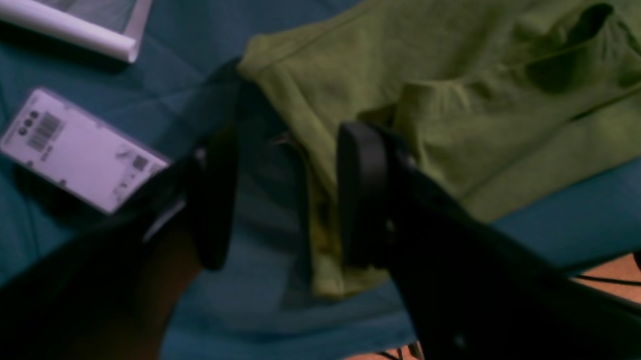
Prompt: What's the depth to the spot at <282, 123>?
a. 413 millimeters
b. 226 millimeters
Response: b.

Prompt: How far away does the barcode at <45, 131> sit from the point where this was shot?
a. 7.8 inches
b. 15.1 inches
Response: a.

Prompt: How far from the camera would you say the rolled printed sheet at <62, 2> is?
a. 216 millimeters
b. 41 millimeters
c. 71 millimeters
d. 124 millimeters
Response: a.

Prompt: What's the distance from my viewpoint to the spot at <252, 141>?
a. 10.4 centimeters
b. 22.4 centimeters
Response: b.

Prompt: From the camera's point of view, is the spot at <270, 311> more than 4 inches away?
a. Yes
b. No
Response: a.

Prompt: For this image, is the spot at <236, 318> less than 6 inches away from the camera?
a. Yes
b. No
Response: b.

